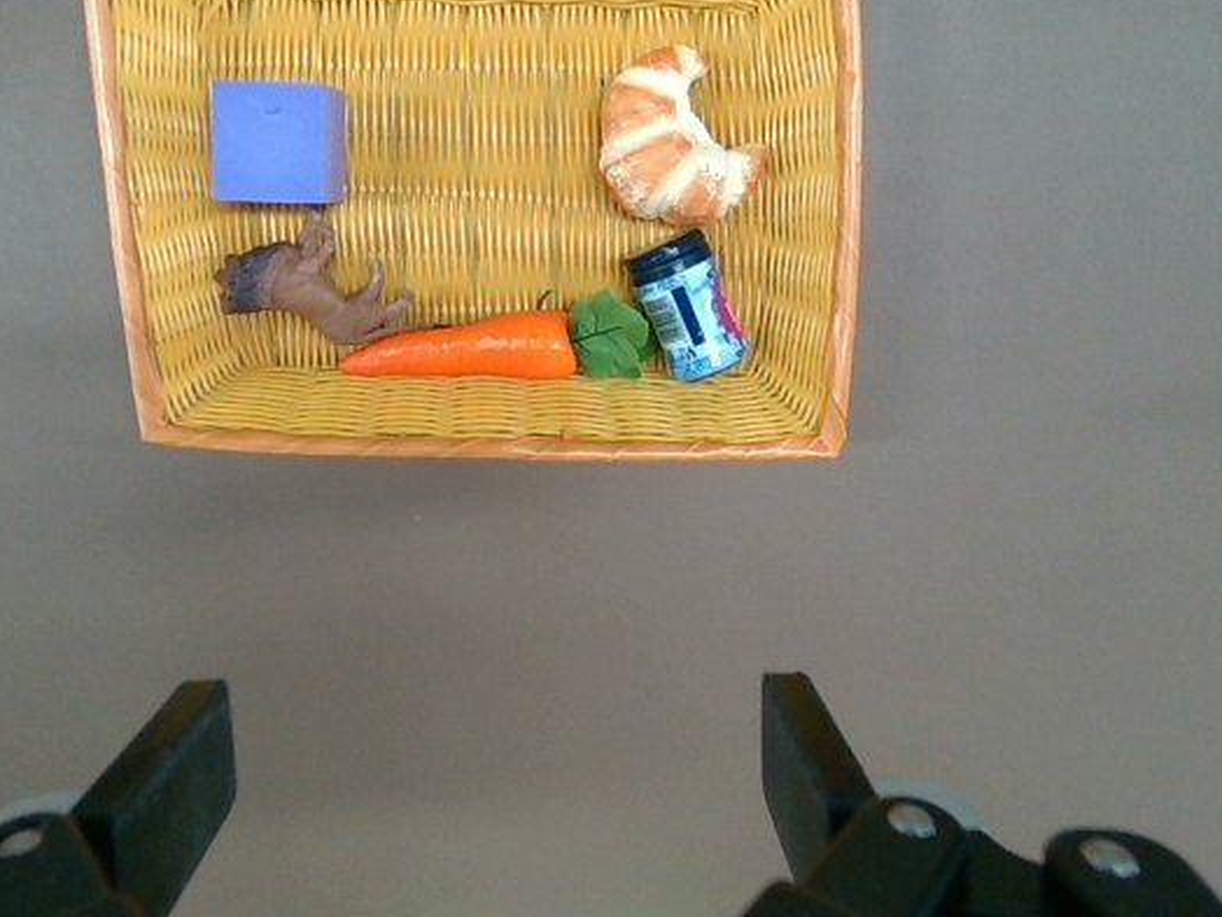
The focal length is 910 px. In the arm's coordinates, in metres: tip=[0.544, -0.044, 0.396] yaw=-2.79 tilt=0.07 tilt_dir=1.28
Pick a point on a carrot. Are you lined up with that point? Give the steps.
Carrot: pixel (525, 344)
Spot straight below the gripper: (561, 359)
Gap right in the image ≈ -0.020 m
Gap up in the image ≈ 0.009 m
Image right, in the arm's axes = (cos(yaw), sin(yaw)) = (cos(-2.79), sin(-2.79)) = (-0.939, -0.344)
Image up, in the arm's axes = (-sin(yaw), cos(yaw)) = (0.344, -0.939)
Move = gap right × image right + gap up × image up = -0.020 × (-0.939, -0.344) + 0.009 × (0.344, -0.939) = (0.022, -0.002) m
New position = tip + move = (0.544, -0.044) + (0.022, -0.002) = (0.566, -0.046) m
Distance to move = √(0.022² + (-0.002)²) = 0.022 m
Lined up (within 0.02 m)? 0.022 ≥ 0.02, so no
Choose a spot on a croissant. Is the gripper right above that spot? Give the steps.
Croissant: pixel (665, 169)
Spot straight below the gripper: (561, 359)
Gap right in the image ≈ 0.058 m
Gap up in the image ≈ 0.105 m
Image right, in the arm's axes = (cos(yaw), sin(yaw)) = (cos(-2.79), sin(-2.79)) = (-0.939, -0.344)
Image up, in the arm's axes = (-sin(yaw), cos(yaw)) = (0.344, -0.939)
Move = gap right × image right + gap up × image up = 0.058 × (-0.939, -0.344) + 0.105 × (0.344, -0.939) = (-0.018, -0.119) m
New position = tip + move = (0.544, -0.044) + (-0.018, -0.119) = (0.526, -0.163) m
Distance to move = √((-0.018)² + (-0.119)²) = 0.120 m
Lined up (within 0.02 m)? 0.120 ≥ 0.02, so no
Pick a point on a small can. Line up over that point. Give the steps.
Small can: pixel (677, 276)
Spot straight below the gripper: (561, 359)
Gap right in the image ≈ 0.064 m
Gap up in the image ≈ 0.047 m
Image right, in the arm's axes = (cos(yaw), sin(yaw)) = (cos(-2.79), sin(-2.79)) = (-0.939, -0.344)
Image up, in the arm's axes = (-sin(yaw), cos(yaw)) = (0.344, -0.939)
Move = gap right × image right + gap up × image up = 0.064 × (-0.939, -0.344) + 0.047 × (0.344, -0.939) = (-0.044, -0.066) m
New position = tip + move = (0.544, -0.044) + (-0.044, -0.066) = (0.500, -0.110) m
Distance to move = √((-0.044)² + (-0.066)²) = 0.079 m
Lined up before the move (within 0.02 m)? 0.079 ≥ 0.02, so no
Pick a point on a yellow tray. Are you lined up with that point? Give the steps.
Yellow tray: pixel (474, 24)
Spot straight below the gripper: (561, 359)
Gap right in the image ≈ -0.048 m
Gap up in the image ≈ 0.188 m
Image right, in the arm's axes = (cos(yaw), sin(yaw)) = (cos(-2.79), sin(-2.79)) = (-0.939, -0.344)
Image up, in the arm's axes = (-sin(yaw), cos(yaw)) = (0.344, -0.939)
Move = gap right × image right + gap up × image up = -0.048 × (-0.939, -0.344) + 0.188 × (0.344, -0.939) = (0.110, -0.160) m
New position = tip + move = (0.544, -0.044) + (0.110, -0.160) = (0.654, -0.204) m
Distance to move = √(0.110² + (-0.160)²) = 0.194 m
Lined up (within 0.02 m)? 0.194 ≥ 0.02, so no
